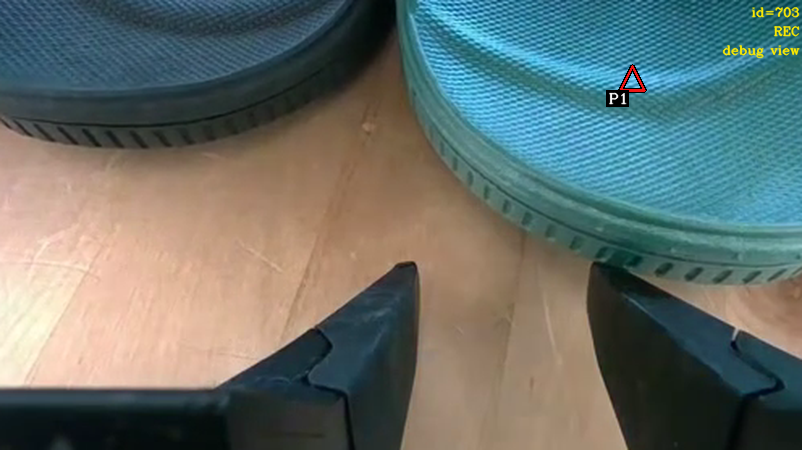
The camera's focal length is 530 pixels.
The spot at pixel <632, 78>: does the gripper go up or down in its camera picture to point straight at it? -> up
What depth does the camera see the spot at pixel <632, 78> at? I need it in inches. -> ~4.2 in
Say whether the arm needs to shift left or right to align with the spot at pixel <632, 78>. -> right
